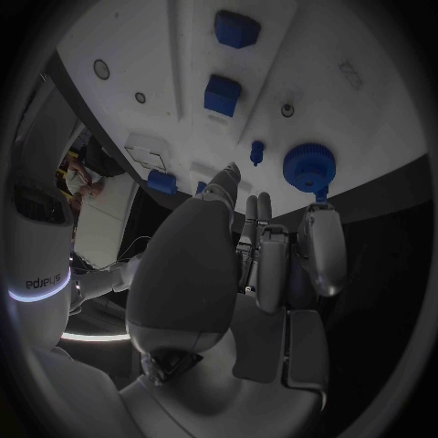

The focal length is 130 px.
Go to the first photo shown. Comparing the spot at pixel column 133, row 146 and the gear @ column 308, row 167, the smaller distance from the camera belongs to the gear @ column 308, row 167.
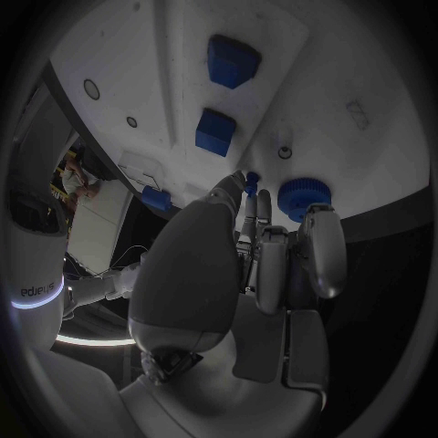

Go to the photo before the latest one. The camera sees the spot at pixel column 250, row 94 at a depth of 7.2 cm.
